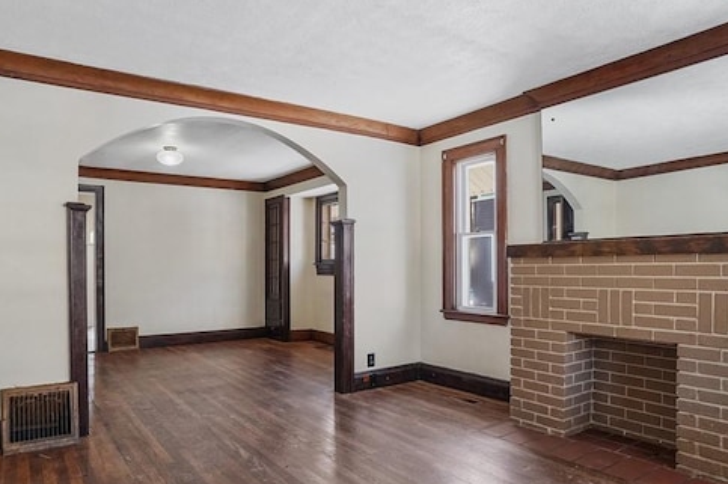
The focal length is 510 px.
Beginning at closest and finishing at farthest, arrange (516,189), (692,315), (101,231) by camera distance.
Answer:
(692,315) → (516,189) → (101,231)

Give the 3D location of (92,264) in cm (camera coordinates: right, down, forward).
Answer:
(-381, 32, 715)

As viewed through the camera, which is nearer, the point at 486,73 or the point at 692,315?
the point at 692,315

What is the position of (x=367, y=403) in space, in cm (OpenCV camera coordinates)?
(3, 138, 430)

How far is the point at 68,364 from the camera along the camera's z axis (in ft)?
11.2

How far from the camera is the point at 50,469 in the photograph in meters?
2.87

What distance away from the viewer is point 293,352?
6956mm

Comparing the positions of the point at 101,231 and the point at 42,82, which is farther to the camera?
the point at 101,231

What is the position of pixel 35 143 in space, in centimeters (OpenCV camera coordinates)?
(-218, -65, 342)

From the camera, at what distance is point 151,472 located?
111 inches

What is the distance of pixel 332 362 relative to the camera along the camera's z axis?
6191 mm

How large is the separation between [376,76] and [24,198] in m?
2.52

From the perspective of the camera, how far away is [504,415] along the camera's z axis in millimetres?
3898

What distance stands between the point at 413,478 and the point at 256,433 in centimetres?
126

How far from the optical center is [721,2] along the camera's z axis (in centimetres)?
275

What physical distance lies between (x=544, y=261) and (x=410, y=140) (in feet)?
6.90

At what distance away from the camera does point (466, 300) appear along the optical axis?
16.0ft

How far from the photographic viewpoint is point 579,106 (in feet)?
12.5

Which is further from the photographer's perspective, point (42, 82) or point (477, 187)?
point (477, 187)

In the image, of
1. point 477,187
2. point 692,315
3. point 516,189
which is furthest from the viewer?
point 477,187

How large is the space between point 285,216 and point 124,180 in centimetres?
234

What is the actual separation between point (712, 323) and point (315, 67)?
114 inches

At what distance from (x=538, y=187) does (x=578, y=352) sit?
133 cm
